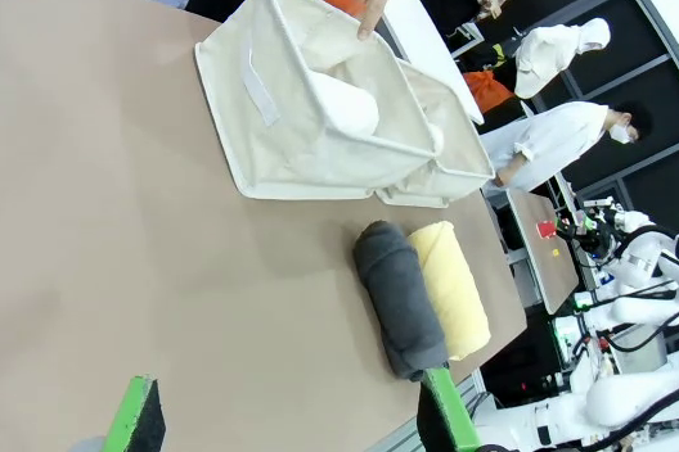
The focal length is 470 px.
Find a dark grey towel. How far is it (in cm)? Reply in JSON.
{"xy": [385, 256], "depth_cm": 57.2}
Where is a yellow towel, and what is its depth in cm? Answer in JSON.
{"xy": [448, 278], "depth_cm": 69.2}
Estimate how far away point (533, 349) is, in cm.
196.9
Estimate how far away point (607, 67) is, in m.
3.445
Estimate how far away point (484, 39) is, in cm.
436.7
